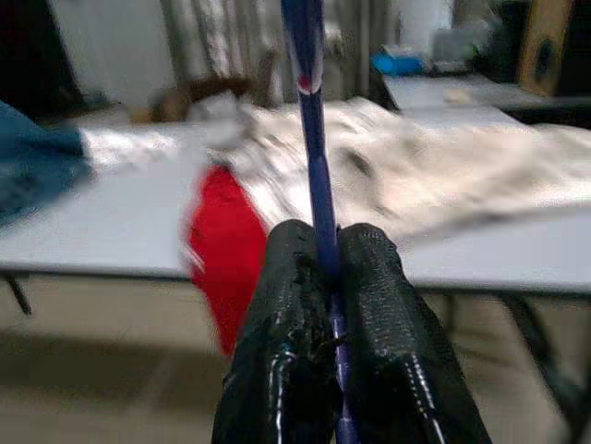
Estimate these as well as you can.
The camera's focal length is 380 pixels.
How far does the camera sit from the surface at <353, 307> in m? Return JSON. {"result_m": 0.067}
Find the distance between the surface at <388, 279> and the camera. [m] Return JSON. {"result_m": 0.069}
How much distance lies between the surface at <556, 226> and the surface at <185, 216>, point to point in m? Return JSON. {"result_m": 0.382}
